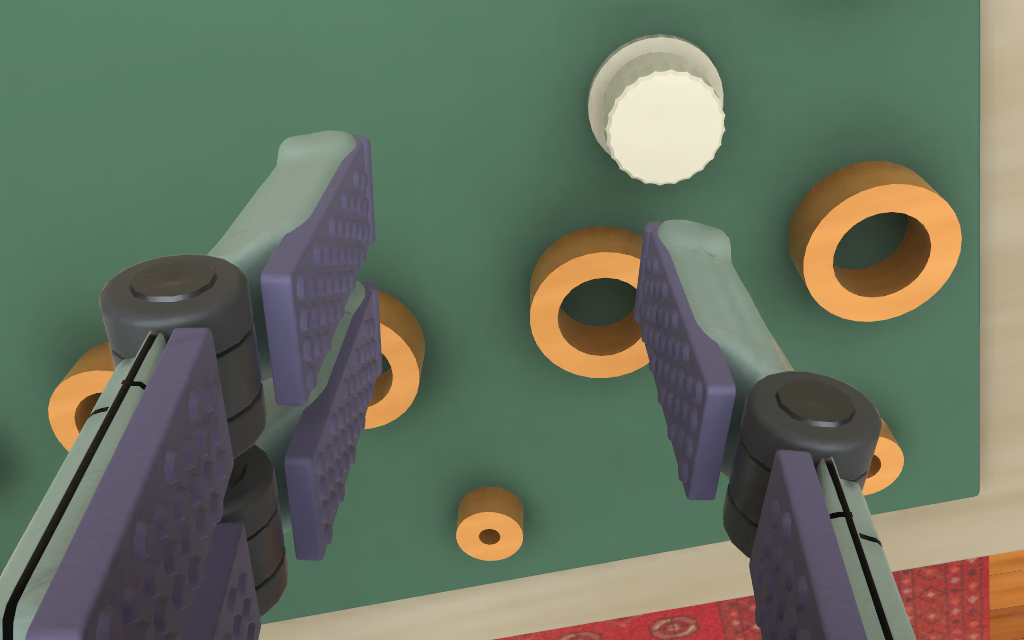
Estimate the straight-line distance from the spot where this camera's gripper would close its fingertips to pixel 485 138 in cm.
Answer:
10.8

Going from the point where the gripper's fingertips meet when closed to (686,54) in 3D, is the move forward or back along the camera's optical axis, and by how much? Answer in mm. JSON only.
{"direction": "forward", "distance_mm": 82}

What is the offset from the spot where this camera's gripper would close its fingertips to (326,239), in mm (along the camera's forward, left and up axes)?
(-21, 23, 10)

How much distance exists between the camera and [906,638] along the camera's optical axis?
7.7 cm

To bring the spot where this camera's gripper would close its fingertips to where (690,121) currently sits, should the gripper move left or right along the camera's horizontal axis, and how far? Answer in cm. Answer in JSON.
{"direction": "right", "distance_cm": 4.2}

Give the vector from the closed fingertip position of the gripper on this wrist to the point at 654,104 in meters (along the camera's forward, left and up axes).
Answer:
(0.069, -0.034, 0.050)

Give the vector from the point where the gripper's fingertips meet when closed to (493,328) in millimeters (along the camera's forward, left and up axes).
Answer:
(127, 5, -3)

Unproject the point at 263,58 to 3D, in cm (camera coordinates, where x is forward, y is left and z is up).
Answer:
(22.0, 6.3, 6.6)

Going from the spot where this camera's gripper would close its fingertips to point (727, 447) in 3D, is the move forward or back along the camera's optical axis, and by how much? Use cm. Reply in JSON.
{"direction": "back", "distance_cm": 1.8}

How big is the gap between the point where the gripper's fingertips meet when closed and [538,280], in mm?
106

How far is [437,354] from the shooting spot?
26.5 centimetres

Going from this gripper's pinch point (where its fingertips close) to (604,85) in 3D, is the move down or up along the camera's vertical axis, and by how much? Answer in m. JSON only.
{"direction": "up", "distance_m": 0.058}

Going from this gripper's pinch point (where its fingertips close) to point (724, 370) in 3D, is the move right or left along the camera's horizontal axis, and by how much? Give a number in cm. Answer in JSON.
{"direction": "right", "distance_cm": 2.7}

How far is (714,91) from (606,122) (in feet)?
0.09

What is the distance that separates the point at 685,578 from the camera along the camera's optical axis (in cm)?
32.4

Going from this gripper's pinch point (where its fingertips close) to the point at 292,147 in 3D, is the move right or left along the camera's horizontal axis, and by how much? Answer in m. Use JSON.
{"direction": "left", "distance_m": 0.031}

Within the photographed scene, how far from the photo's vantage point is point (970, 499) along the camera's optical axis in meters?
0.30

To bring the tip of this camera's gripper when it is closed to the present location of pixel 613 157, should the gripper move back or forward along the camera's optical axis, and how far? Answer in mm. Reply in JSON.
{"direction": "forward", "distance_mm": 76}

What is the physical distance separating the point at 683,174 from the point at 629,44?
35mm

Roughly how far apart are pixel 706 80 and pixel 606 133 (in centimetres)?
2.6
